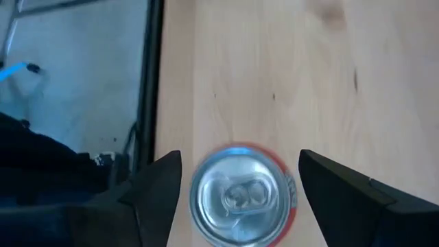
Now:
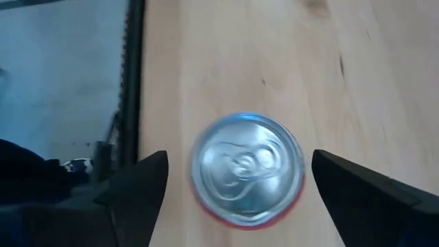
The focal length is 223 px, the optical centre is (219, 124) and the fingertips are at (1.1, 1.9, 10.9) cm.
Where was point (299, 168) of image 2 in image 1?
[289, 203]
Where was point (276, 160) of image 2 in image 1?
[266, 195]
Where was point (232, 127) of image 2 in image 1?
[229, 160]
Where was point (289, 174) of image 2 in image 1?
[278, 209]
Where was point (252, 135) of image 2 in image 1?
[246, 170]
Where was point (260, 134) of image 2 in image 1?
[255, 170]
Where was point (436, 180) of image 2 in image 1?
out of view
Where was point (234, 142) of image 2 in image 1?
[230, 176]
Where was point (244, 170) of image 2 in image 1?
[236, 203]
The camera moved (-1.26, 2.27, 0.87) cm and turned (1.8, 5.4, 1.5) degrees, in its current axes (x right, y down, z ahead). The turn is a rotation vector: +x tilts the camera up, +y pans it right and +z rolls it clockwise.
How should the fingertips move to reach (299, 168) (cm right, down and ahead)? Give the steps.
Match in image 1: (289, 203)
Lens distortion: small
Without the rotation = (289, 203) rotated by (-1.8, -5.4, -1.5) degrees = (269, 207)
Disparity in y = 207 - 168 = 39 px
Pixels from centre = 207 - 124 = 83 px
Depth = (focal length * move down - pixels from centre * move ahead) / disparity = (223 * 2.27 - 83 * 0.87) / 39 = (506.21 - 72.21) / 39 = 434 / 39 = 11.1 cm
Right of the camera = (x - centre x) * depth / focal length = (299 - 219) * 11.1 / 223 = 4.0 cm
Down from the camera = (y - centre y) * depth / focal length = (168 - 124) * 11.1 / 223 = 2.2 cm
From the fingertips = (right, down, depth) - fingertips = (4.0, 2.2, 11.1) - (1.1, 1.9, 10.9) = (2.9, 0.3, 0.2) cm
Between the fingers? maybe
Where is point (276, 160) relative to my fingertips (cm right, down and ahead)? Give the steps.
Match in image 1: (266, 195)
Lens distortion: small
Without the rotation = (266, 195) rotated by (-1.8, -5.4, -1.5) degrees = (247, 201)
Disparity in y = 201 - 160 = 41 px
Pixels from centre = 201 - 124 = 77 px
Depth = (focal length * move down - pixels from centre * move ahead) / disparity = (223 * 2.27 - 77 * 0.87) / 41 = (506.21 - 66.99) / 41 = 439.22 / 41 = 10.7 cm
Right of the camera = (x - centre x) * depth / focal length = (276 - 219) * 10.7 / 223 = 2.7 cm
Down from the camera = (y - centre y) * depth / focal length = (160 - 124) * 10.7 / 223 = 1.7 cm
From the fingertips = (right, down, depth) - fingertips = (2.7, 1.7, 10.7) - (1.1, 1.9, 10.9) = (1.6, -0.2, -0.2) cm
Between the fingers? yes
